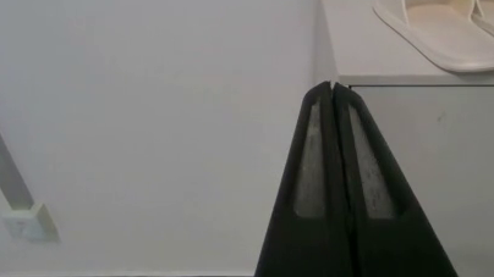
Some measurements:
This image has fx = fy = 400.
Input: Along the camera axes (x right, y down, z forward), how far is the white wall socket from the camera in each direction? Give signed values in metres.
Output: (-0.395, 0.161, 0.573)
